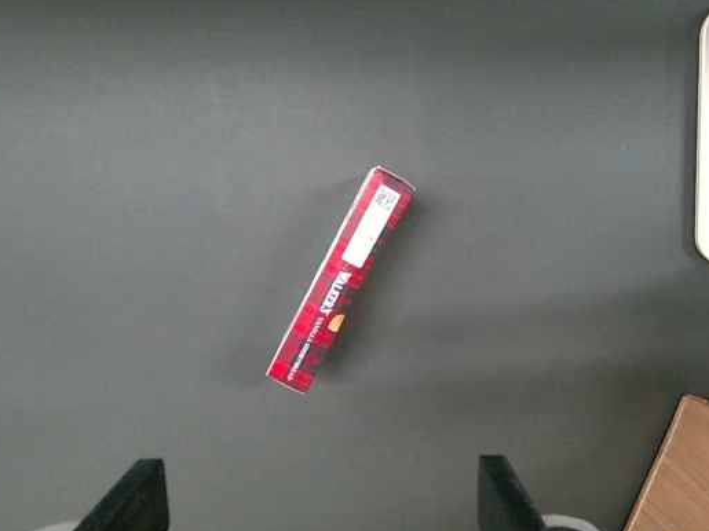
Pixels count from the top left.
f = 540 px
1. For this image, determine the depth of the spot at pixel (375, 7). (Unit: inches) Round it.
About 21 inches.
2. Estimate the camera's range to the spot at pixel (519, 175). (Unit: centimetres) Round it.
About 56 centimetres.
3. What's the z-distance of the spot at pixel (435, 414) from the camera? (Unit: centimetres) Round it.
About 59 centimetres.
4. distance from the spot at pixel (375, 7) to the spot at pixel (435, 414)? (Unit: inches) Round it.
About 17 inches.
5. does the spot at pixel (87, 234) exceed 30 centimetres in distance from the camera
Yes.
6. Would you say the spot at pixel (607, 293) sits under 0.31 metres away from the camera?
No.
